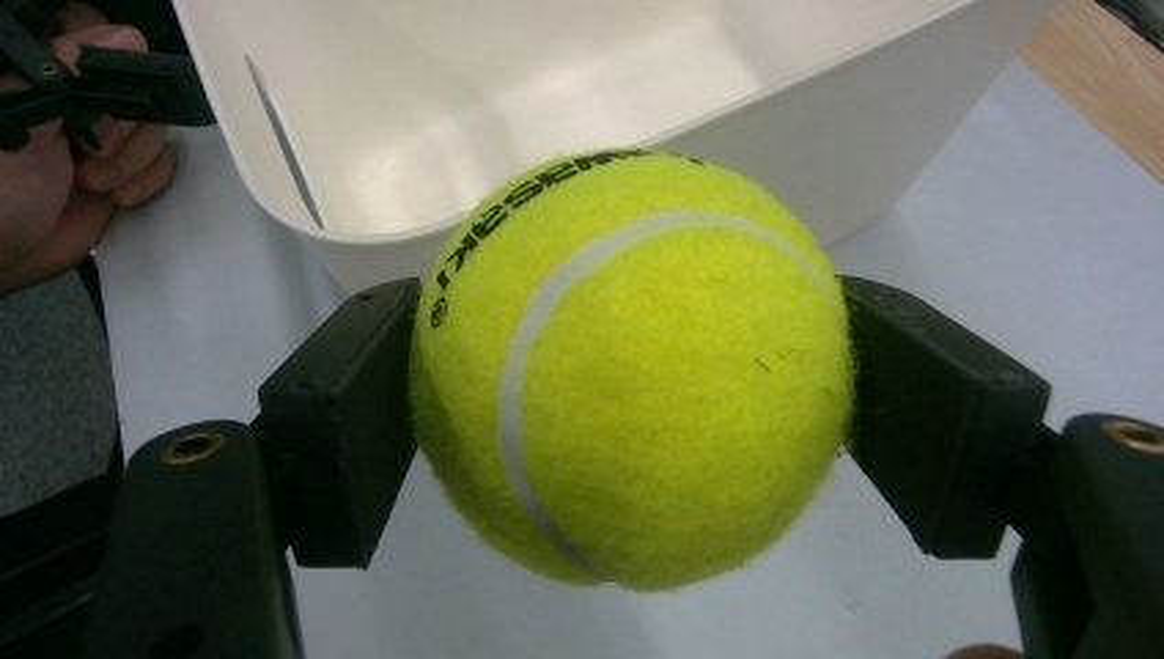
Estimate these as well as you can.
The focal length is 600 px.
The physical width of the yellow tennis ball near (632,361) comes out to 2.5 inches.
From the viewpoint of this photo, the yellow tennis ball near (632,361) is 2.8 inches away.
